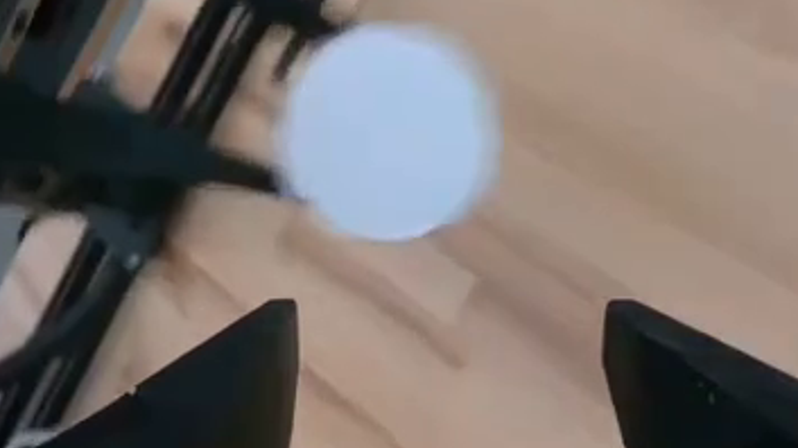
So is the white cap @ x=387, y=136 left of the fingers, or right of them?
A: right B: left
Answer: B
How much reach is still needed along the approach axis to get level with the white cap @ x=387, y=136?
A: 55 mm B: 170 mm C: 97 mm D: 31 mm
Answer: A
